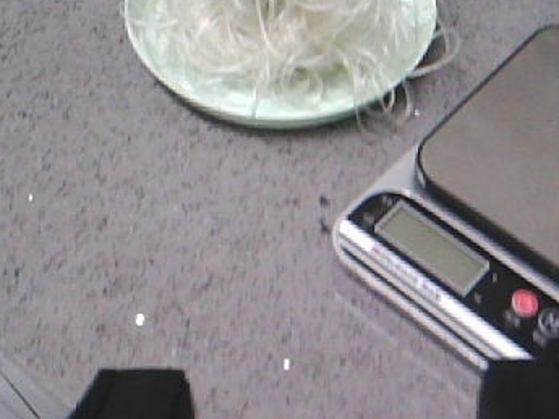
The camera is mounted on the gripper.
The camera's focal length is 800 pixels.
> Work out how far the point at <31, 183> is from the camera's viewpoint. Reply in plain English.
The point at <31, 183> sits about 43 cm away.
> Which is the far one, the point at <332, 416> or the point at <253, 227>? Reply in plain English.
I'd go with the point at <253, 227>.
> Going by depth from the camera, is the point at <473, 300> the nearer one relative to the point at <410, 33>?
yep
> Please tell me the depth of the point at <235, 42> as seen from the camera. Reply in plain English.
About 44 cm.
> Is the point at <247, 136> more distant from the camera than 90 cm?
nope
